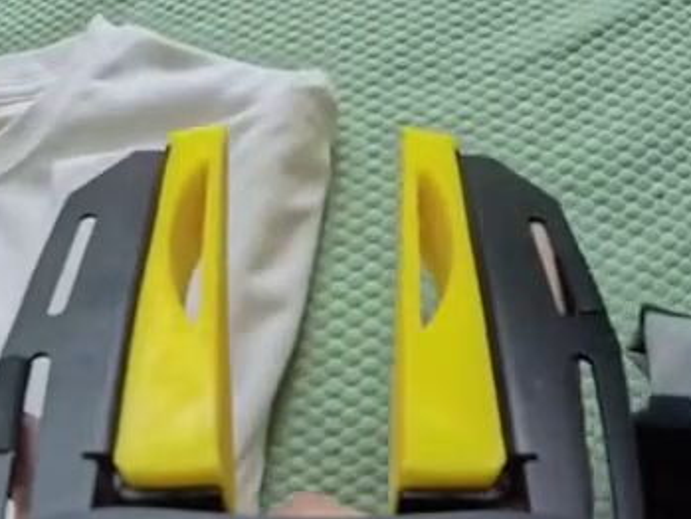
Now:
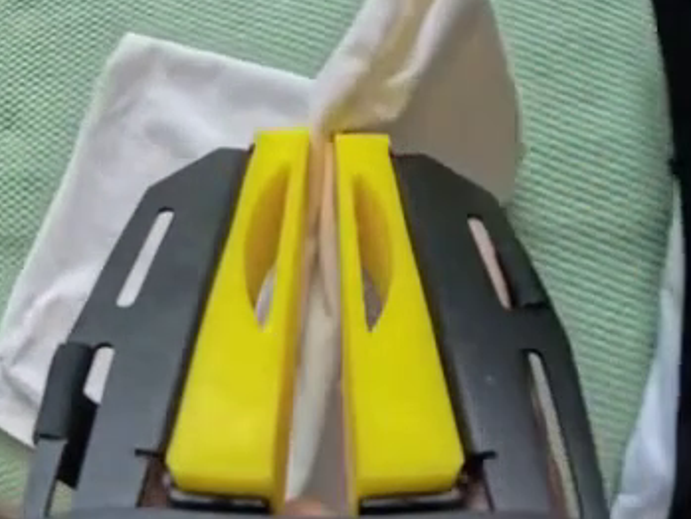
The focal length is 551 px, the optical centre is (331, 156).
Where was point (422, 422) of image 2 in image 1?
moved
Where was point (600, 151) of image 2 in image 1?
out of view
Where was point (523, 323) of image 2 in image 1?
on the gripper
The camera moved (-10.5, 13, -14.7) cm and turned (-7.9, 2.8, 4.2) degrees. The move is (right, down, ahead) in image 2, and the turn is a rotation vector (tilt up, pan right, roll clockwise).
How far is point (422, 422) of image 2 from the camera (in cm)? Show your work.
Same point in image 1: it moved, so can't triangulate
Depth: about 6.5 cm
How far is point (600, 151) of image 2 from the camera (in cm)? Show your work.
Same point in image 1: out of view, so can't triangulate
Depth: about 30.7 cm
